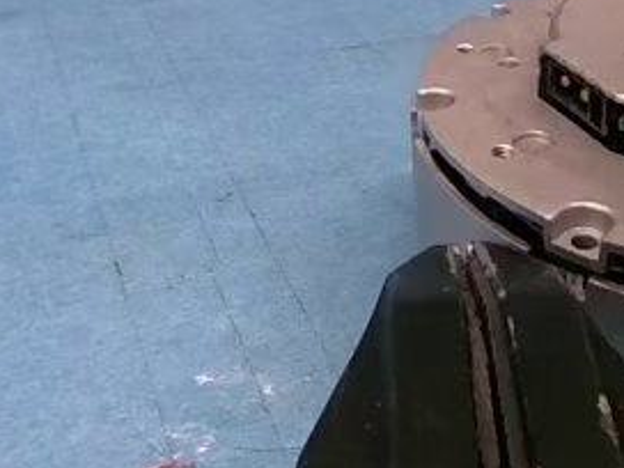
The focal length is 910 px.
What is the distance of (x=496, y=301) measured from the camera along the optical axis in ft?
0.278

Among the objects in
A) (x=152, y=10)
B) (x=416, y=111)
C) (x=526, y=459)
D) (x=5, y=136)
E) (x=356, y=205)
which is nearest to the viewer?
(x=526, y=459)

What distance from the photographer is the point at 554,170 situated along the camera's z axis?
104 mm

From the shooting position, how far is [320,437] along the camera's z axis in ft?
0.239

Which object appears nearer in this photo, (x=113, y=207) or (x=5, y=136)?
(x=113, y=207)

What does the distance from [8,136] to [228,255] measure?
63 millimetres

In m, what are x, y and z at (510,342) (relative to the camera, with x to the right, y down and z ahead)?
(0.017, 0.009, 0.078)

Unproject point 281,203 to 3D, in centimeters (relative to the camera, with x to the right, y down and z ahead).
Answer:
(-0.6, -0.6, 17.2)

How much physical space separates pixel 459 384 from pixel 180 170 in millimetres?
118

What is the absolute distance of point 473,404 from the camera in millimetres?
70

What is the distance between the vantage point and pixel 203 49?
0.223 m

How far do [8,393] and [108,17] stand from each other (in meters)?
0.128

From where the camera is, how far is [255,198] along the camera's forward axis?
17.4 centimetres

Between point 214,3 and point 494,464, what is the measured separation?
0.649ft

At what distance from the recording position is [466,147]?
11.0cm

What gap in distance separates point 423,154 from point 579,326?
0.143ft

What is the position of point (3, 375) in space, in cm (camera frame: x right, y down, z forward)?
(-4.6, 2.1, 14.1)

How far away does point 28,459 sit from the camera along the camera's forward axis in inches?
5.06

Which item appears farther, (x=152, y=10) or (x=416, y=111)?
(x=152, y=10)

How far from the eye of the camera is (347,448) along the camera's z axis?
2.79 inches

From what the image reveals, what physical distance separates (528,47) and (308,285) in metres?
0.054

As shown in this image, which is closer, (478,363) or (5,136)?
(478,363)

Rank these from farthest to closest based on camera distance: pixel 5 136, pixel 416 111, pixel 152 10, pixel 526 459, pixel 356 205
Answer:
pixel 152 10
pixel 5 136
pixel 356 205
pixel 416 111
pixel 526 459
